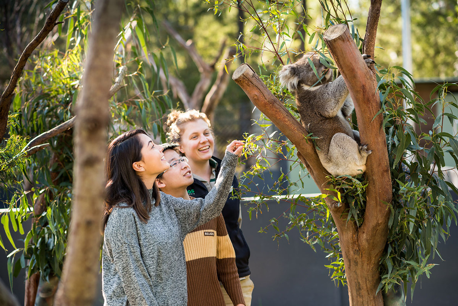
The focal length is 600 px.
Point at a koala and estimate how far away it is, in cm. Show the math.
Pixel: (327, 114)
Opposite edges: (301, 58), (354, 174)
Apparent size = √((354 − 301)² + (174 − 58)²) = 128 px
Actual size ≈ 61.9 cm
Depth = focal length × actual size / apparent size = 600 × 61.9 / 128 = 290.2 cm
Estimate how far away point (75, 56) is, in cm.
382.9
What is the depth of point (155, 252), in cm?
237.5
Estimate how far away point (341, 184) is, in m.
2.639
